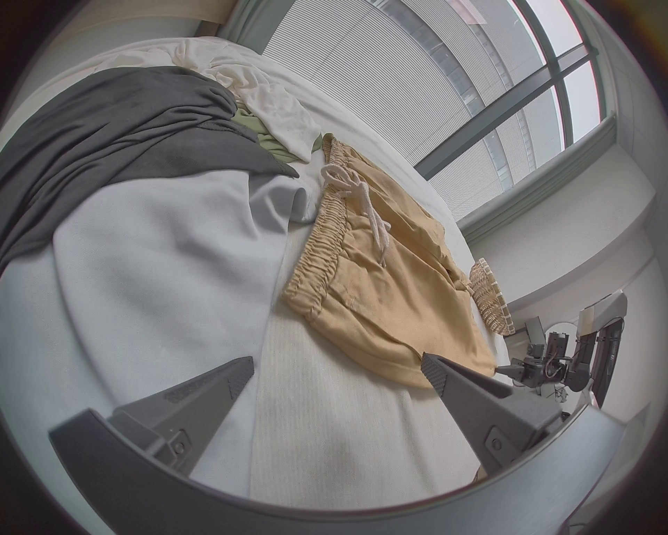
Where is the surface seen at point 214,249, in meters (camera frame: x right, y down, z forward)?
(-0.067, -0.010, 0.090)

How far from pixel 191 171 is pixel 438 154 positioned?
1546 mm

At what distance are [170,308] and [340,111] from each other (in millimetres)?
759

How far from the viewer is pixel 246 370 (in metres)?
0.079

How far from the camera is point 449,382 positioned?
0.219ft

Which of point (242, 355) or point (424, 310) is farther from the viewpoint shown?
point (424, 310)

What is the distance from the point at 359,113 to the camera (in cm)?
89.0

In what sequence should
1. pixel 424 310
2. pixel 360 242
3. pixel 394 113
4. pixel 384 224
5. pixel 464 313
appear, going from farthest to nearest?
pixel 394 113 → pixel 464 313 → pixel 424 310 → pixel 384 224 → pixel 360 242

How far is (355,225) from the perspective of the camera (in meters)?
0.187

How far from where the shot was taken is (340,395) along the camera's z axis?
113 mm

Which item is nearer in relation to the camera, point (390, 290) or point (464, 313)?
point (390, 290)

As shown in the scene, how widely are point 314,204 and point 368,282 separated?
100 mm

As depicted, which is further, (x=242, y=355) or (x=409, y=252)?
(x=409, y=252)

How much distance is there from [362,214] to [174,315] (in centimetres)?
19.2

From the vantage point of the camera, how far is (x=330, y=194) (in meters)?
0.190

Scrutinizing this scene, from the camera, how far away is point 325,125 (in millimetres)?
339

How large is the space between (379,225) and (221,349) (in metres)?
0.188

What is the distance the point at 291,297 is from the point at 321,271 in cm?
3.2

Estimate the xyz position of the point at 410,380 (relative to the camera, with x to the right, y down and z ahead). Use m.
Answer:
(0.075, 0.109, 0.151)

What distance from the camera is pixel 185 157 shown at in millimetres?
83

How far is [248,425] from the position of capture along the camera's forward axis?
0.229ft

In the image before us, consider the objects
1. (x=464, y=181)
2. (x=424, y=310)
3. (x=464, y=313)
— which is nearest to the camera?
(x=424, y=310)

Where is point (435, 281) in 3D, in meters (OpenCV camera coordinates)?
(0.159, 0.021, 0.261)
